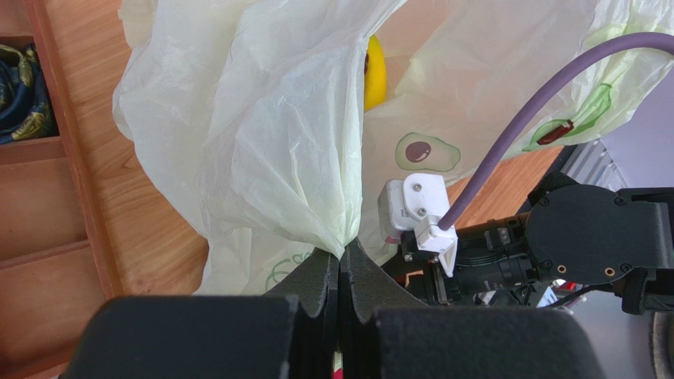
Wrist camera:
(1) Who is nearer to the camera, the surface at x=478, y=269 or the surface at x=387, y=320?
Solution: The surface at x=387, y=320.
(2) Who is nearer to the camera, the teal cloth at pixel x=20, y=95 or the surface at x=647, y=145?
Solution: The teal cloth at pixel x=20, y=95.
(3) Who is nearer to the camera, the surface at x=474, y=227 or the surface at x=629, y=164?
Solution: The surface at x=474, y=227.
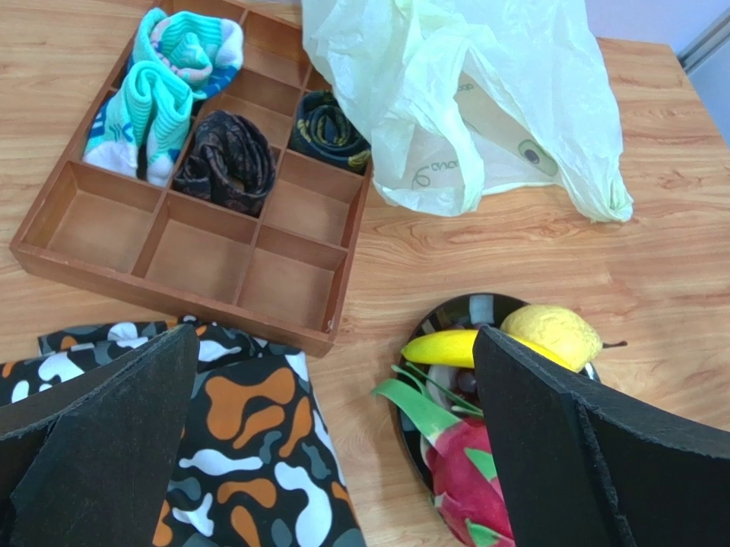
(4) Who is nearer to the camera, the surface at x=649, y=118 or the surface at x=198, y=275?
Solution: The surface at x=198, y=275.
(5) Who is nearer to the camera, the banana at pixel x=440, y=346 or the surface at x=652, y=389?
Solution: The banana at pixel x=440, y=346.
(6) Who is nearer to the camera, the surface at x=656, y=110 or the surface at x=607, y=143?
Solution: The surface at x=607, y=143.
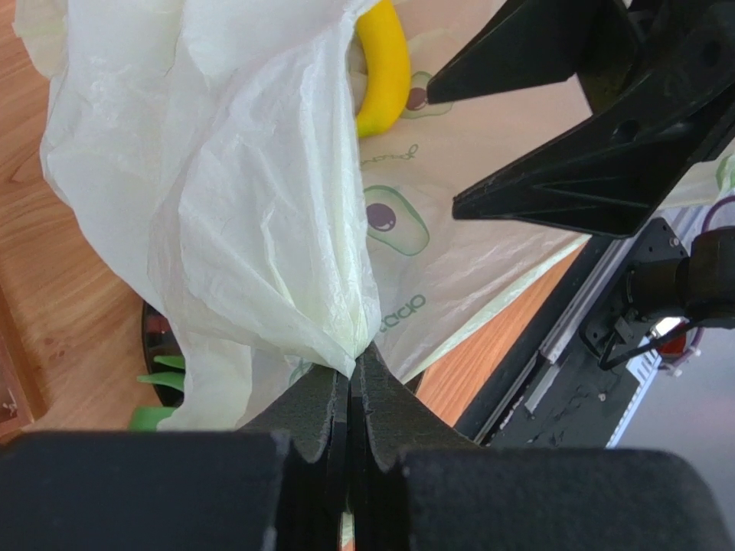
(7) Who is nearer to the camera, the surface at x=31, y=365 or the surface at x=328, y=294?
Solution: The surface at x=328, y=294.
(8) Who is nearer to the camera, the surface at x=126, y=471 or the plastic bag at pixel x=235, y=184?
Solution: The surface at x=126, y=471.
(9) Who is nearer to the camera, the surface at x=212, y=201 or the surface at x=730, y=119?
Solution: The surface at x=212, y=201.
